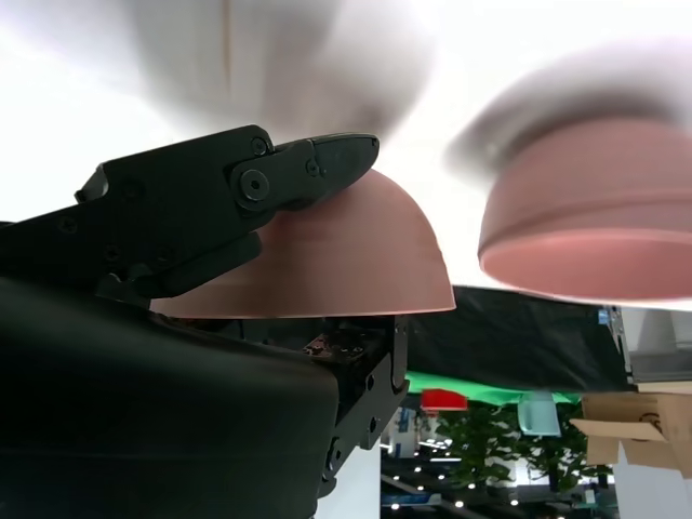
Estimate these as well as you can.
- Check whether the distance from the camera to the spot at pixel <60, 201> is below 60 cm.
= yes
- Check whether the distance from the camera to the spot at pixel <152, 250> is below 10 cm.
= yes
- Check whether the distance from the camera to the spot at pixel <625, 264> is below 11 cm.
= no
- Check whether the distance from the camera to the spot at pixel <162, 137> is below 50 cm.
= yes
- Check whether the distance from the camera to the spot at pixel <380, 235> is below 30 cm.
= yes
